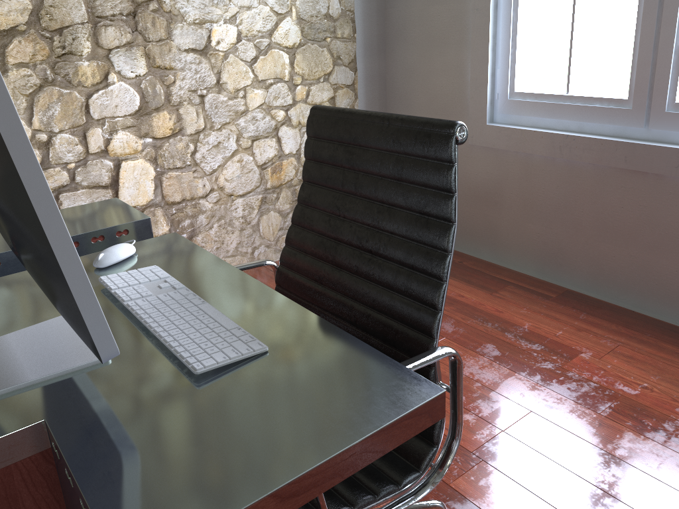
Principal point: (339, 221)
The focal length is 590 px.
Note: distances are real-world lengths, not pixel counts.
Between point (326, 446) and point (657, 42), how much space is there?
223cm

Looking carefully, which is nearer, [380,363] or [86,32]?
[380,363]

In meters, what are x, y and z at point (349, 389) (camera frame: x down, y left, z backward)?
(0.22, -0.01, -0.78)

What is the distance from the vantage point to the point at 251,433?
70cm

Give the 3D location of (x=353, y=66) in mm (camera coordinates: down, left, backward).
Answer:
(-842, -74, -3187)

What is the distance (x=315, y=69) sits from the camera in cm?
304

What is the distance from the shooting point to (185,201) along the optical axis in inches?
109

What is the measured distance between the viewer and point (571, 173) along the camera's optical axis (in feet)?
8.51

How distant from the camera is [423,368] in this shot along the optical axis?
1049mm

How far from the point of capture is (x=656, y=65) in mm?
2271

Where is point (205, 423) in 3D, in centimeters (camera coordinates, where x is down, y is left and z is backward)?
(25, 17, -72)

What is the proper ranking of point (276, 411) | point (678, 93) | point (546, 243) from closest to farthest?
point (276, 411), point (678, 93), point (546, 243)

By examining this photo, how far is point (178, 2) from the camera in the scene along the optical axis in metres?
2.53

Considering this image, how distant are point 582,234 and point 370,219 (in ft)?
5.82

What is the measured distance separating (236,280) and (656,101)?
1950mm

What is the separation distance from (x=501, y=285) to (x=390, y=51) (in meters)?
1.45

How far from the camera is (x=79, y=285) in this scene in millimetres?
684

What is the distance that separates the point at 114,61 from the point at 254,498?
2.20 m

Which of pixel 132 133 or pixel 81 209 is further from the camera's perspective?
pixel 132 133

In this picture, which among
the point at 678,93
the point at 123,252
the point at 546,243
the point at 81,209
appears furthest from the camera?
the point at 546,243

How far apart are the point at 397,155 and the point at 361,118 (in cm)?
12

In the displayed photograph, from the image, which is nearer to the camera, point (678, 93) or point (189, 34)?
point (678, 93)

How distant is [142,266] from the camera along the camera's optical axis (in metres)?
1.22
